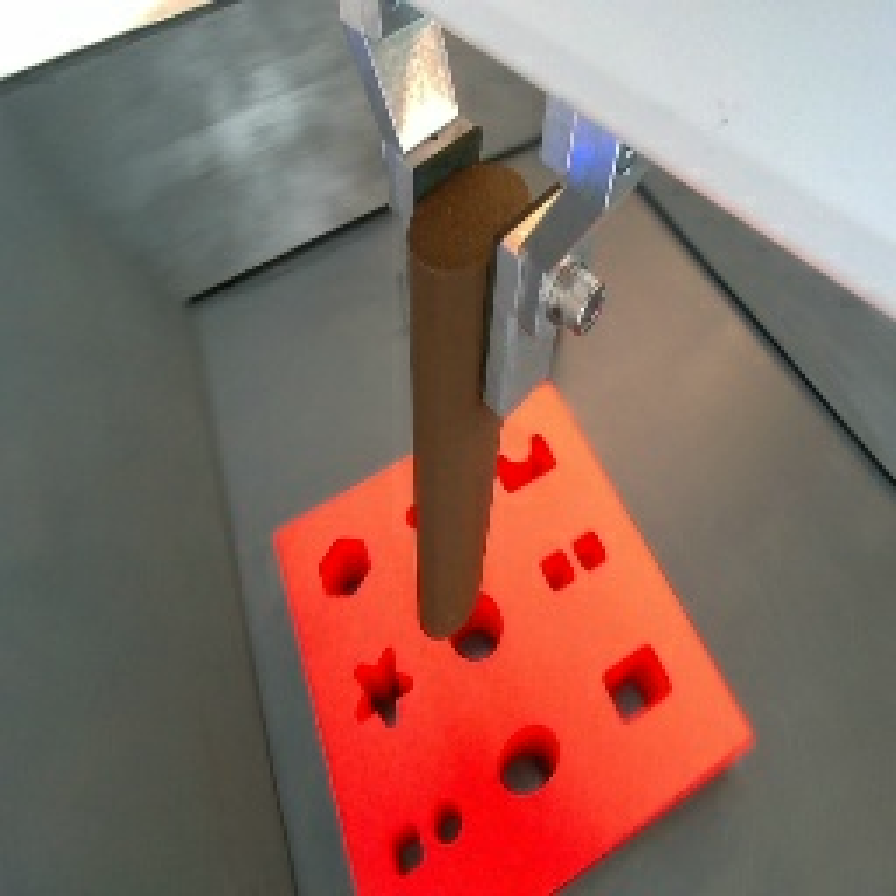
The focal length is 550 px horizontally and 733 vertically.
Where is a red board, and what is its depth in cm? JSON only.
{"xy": [579, 701], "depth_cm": 32.0}
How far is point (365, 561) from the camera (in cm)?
39.4
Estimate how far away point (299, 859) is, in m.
0.34
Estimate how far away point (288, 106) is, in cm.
59.7
